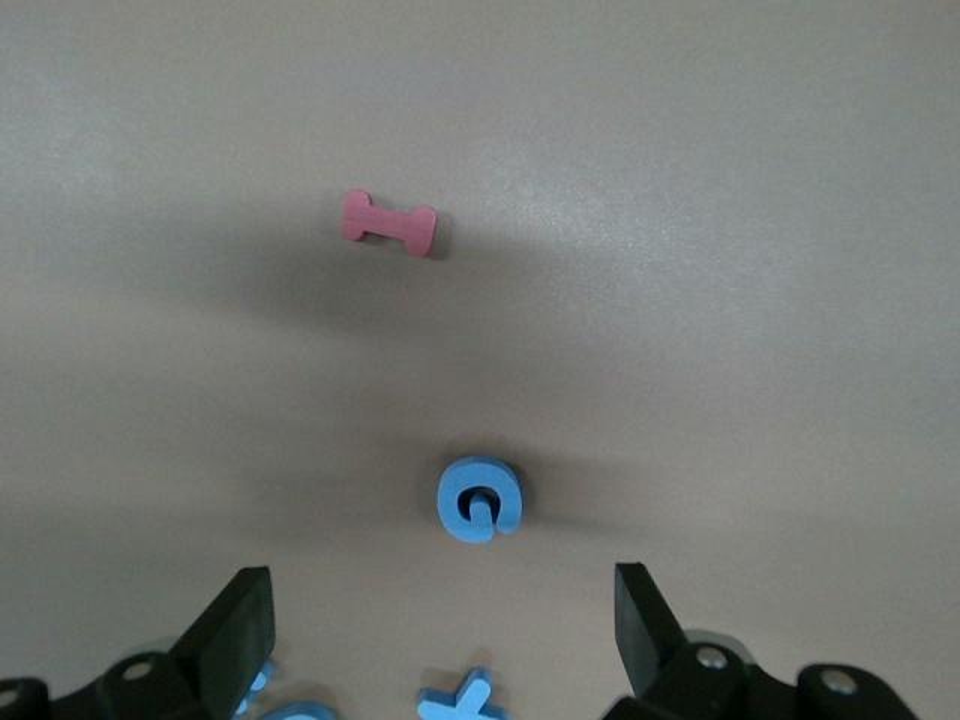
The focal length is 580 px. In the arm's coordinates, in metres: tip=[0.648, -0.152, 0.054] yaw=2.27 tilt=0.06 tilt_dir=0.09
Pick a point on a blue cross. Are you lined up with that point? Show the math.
Blue cross: pixel (474, 689)
Spot straight below the gripper: (457, 501)
Error right in the image: about 0.006 m
Error up in the image: about -0.080 m
Image right, in the arm's axes = (cos(yaw), sin(yaw)) = (cos(2.27), sin(2.27)) = (-0.644, 0.765)
Image up, in the arm's axes = (-sin(yaw), cos(yaw)) = (-0.765, -0.644)
Move = error right * image right + error up * image up = 0.006 * (-0.644, 0.765) + (-0.080) * (-0.765, -0.644) = (0.057, 0.056) m
Goal = tip + move = (0.648, -0.152) + (0.057, 0.056) = (0.705, -0.096) m
Distance to move = sqrt(0.057^2 + 0.056^2) = 0.080 m
Lined up (within 0.02 m)? 0.080 >= 0.02, so no
